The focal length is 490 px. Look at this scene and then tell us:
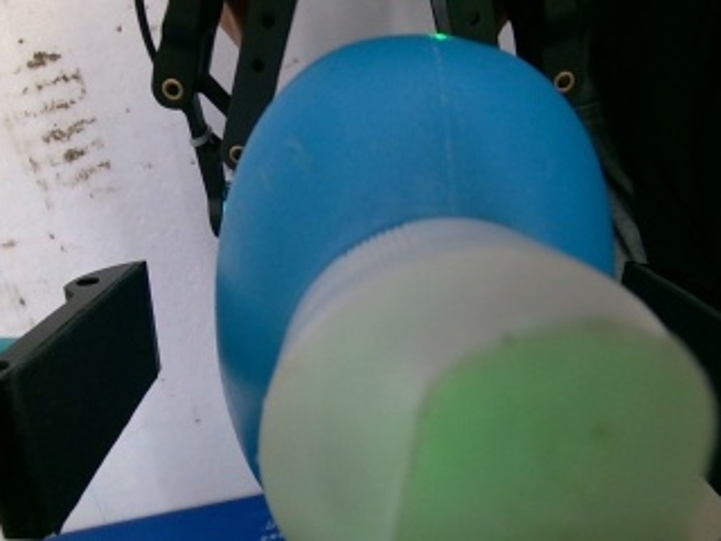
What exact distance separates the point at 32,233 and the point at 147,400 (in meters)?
0.109

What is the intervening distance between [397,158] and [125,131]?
0.657ft

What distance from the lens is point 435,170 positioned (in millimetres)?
85

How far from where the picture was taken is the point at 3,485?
0.204 feet

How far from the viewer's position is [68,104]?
230 millimetres

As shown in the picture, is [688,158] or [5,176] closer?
[5,176]

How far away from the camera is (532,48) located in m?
0.140

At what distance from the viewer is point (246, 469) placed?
0.289 meters

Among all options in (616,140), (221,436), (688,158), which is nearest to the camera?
(221,436)

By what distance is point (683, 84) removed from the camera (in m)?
0.302

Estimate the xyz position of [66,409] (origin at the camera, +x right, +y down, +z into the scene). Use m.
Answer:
(-0.044, 0.021, 0.070)

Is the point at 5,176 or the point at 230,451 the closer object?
the point at 5,176

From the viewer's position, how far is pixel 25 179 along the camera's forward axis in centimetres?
23.8

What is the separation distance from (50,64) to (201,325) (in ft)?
0.487

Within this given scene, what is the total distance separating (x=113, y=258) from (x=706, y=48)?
353 mm

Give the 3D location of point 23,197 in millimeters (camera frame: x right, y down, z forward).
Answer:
(-173, -38, 240)

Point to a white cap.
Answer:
(490, 395)

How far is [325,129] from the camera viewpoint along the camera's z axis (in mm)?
87
